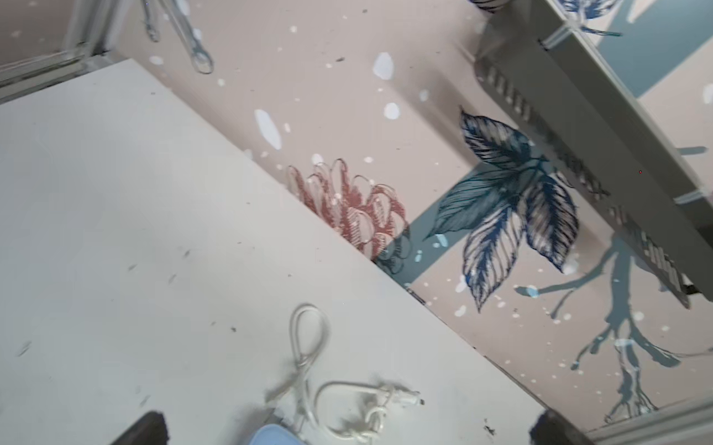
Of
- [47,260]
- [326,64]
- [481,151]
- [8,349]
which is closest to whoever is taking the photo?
[8,349]

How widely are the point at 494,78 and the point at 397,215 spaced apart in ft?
1.027

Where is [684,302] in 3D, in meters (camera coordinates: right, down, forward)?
(0.402, 0.092, 0.469)

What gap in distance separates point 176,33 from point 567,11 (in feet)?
1.731

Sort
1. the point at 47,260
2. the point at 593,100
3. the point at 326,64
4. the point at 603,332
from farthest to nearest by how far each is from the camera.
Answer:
1. the point at 603,332
2. the point at 326,64
3. the point at 593,100
4. the point at 47,260

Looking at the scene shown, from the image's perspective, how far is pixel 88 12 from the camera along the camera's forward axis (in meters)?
0.503

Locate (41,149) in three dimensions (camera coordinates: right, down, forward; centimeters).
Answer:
(-33.0, -7.1, 37.9)

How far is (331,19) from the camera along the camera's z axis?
0.499 m

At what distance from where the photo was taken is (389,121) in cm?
56.5

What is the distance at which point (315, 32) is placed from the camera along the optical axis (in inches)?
20.14

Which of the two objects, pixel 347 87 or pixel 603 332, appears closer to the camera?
pixel 347 87

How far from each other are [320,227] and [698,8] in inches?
21.70

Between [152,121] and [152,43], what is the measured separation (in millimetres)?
131

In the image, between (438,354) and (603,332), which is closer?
(438,354)

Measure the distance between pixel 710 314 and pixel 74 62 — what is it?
1070 mm

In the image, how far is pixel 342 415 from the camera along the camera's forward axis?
453mm

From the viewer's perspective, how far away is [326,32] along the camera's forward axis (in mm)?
509

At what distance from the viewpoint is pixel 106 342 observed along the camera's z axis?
1.075 ft

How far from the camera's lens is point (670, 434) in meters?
0.763

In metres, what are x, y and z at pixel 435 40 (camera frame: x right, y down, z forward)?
(0.105, -0.229, 0.498)

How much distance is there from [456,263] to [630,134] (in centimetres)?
31.8

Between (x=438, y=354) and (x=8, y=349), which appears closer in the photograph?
(x=8, y=349)

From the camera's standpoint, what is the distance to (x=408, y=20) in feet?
1.603
